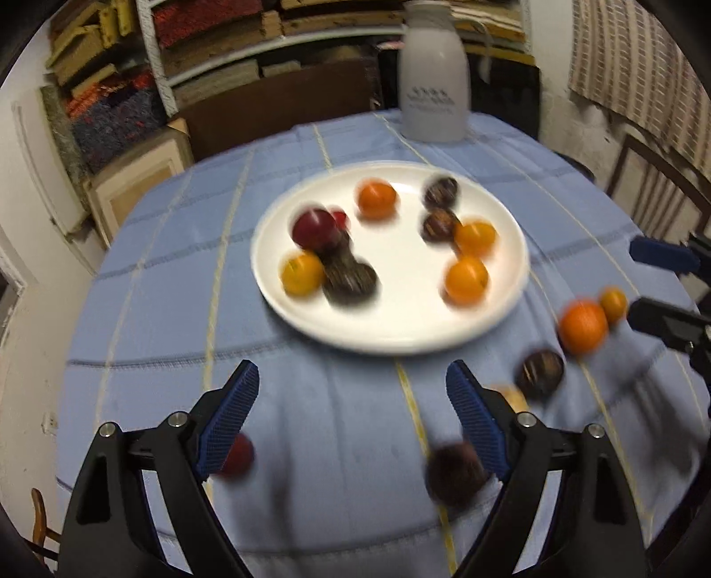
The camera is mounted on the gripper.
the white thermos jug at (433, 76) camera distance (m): 0.35
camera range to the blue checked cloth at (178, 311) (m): 0.25
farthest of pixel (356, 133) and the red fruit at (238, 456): pixel (356, 133)
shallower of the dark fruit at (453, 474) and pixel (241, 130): dark fruit at (453, 474)
